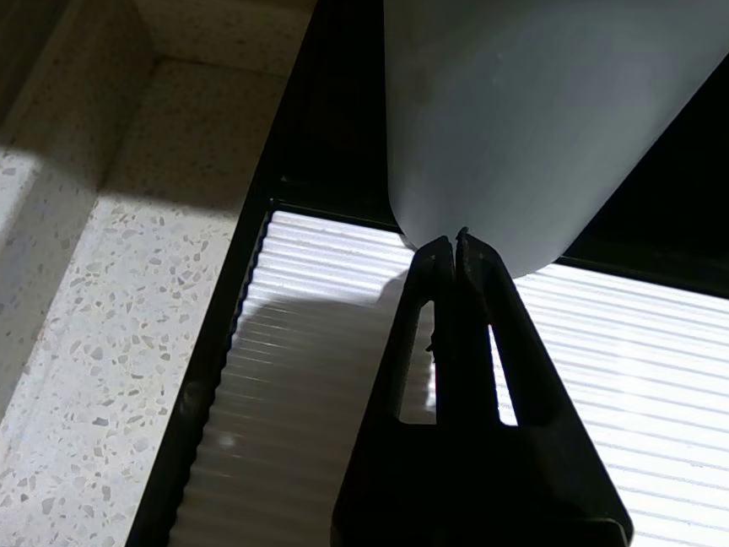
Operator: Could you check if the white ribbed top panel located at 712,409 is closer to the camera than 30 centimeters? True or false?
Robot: true
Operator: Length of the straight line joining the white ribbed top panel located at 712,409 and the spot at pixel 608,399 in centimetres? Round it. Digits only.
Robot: 3
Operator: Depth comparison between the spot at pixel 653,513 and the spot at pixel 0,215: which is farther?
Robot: spot at pixel 0,215
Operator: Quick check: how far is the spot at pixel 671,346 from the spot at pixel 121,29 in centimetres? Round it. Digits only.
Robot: 25
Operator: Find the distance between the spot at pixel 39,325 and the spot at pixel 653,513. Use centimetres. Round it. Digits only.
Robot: 22
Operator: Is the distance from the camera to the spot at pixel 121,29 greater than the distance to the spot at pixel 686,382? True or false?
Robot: true
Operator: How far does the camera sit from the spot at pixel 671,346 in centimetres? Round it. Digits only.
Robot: 17
